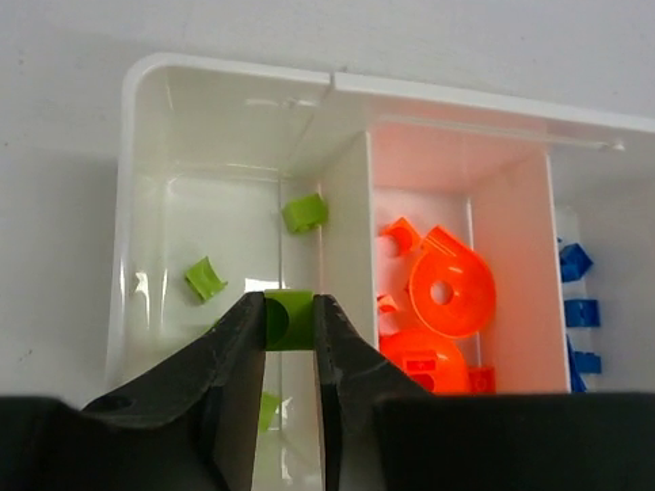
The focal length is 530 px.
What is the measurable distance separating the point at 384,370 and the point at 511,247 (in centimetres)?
18.5

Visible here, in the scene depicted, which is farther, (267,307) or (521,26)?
(521,26)

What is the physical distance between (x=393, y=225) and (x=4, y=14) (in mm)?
212

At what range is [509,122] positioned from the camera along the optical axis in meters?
0.21

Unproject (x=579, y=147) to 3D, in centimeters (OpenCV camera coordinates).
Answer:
(11.3, -4.4, 23.8)

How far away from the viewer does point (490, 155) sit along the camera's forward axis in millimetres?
245

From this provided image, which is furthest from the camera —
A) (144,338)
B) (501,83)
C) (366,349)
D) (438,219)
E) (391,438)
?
(501,83)

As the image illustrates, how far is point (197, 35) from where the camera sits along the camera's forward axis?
0.27 meters

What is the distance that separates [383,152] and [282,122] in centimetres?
5.2

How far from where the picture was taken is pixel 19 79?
0.24 meters

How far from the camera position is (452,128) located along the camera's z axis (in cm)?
21.8

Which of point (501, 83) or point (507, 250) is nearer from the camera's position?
point (507, 250)

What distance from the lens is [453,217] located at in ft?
0.96

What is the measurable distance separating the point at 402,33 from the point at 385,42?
13 millimetres

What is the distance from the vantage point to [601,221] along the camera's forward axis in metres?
0.30

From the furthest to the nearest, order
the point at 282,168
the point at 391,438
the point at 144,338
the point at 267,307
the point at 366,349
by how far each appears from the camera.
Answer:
1. the point at 282,168
2. the point at 144,338
3. the point at 267,307
4. the point at 366,349
5. the point at 391,438

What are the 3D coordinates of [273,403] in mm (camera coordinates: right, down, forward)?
(-25, 73, 243)

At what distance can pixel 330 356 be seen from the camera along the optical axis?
0.322ft

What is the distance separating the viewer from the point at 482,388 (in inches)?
10.29

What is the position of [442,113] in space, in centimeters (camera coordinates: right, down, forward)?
(4.4, -5.1, 20.6)

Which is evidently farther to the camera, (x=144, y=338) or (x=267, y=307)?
(x=144, y=338)

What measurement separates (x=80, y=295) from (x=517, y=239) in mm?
203

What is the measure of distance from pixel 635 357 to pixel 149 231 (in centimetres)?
25.6
